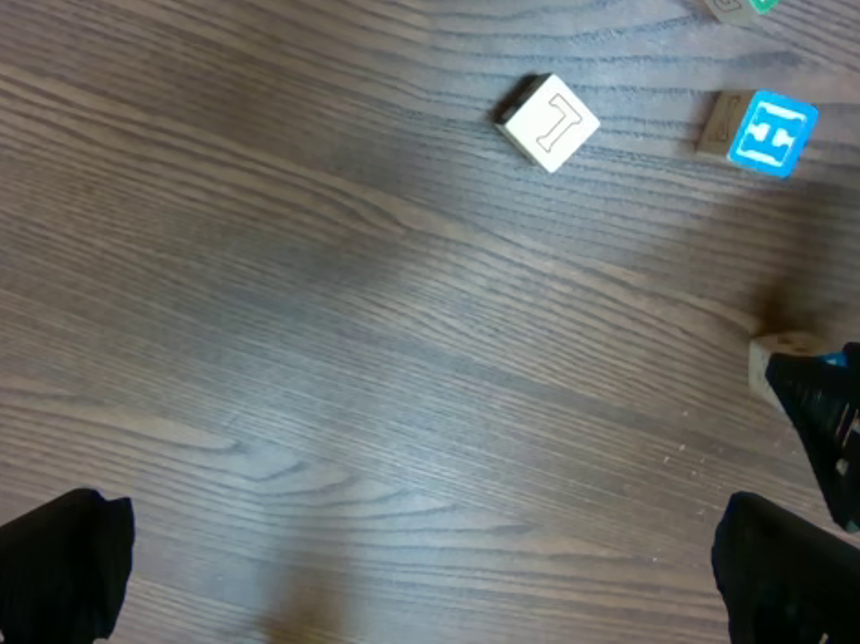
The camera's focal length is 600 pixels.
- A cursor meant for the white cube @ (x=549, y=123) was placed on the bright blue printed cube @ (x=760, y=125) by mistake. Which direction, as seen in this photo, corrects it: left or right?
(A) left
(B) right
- (A)
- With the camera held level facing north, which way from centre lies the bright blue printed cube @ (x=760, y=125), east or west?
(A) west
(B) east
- (B)
